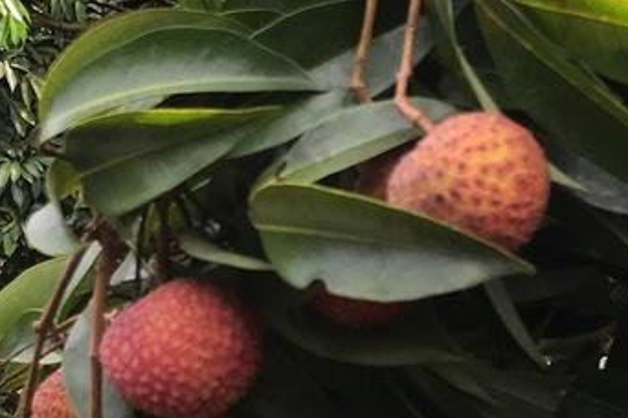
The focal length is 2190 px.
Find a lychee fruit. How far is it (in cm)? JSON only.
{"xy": [182, 351], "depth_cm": 47.7}
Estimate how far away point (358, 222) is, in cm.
44.8
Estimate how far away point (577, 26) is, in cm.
45.4
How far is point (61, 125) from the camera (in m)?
0.494
